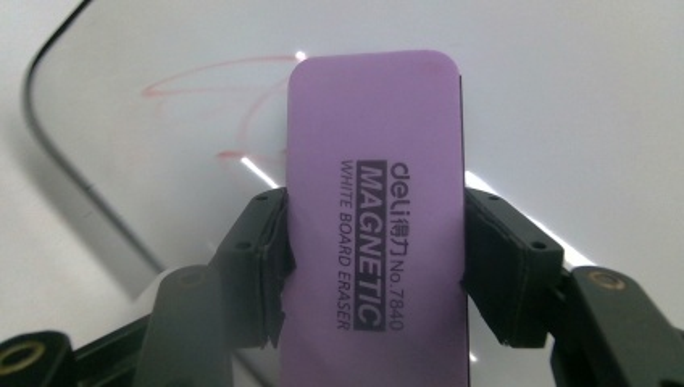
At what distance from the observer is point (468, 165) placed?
119 millimetres

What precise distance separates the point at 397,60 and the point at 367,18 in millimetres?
53

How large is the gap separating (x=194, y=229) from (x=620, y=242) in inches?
5.71

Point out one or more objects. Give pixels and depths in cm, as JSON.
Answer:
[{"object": "red lines", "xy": [218, 89], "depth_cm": 13.8}, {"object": "purple magnetic board eraser", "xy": [375, 218], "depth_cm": 8.4}]

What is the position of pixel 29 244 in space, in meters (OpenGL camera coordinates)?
(-0.128, -0.021, -0.143)

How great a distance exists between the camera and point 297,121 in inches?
3.56

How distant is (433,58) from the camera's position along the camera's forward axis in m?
0.088

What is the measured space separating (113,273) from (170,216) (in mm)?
44

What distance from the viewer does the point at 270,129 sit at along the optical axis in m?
0.132

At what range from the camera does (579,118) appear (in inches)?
4.56

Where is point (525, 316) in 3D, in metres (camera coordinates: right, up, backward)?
(0.035, -0.024, -0.067)

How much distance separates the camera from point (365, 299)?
82mm

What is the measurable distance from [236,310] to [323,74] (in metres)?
0.060

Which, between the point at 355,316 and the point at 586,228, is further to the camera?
the point at 586,228

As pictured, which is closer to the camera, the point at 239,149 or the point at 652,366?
the point at 652,366

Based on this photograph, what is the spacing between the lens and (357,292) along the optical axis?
0.082 metres

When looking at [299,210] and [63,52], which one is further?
[63,52]

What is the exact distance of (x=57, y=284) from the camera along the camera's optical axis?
0.138m
